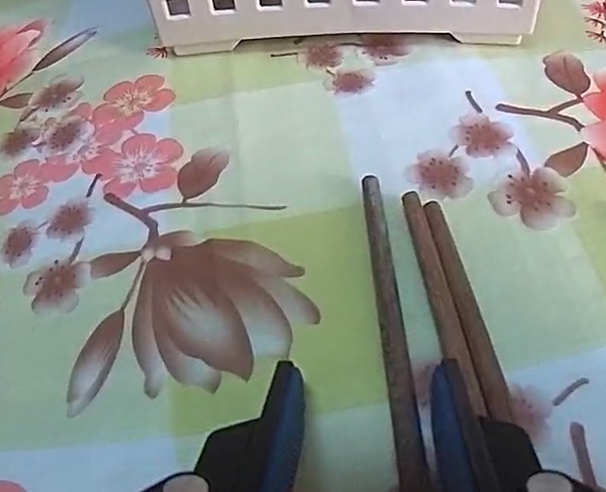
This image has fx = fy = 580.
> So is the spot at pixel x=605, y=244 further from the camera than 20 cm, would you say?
no
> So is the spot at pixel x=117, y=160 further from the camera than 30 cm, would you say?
no
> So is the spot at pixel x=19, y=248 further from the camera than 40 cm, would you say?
no
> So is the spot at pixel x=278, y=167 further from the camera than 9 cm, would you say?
yes
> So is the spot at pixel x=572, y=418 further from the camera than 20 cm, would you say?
no
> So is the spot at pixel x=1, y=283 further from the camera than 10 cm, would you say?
yes
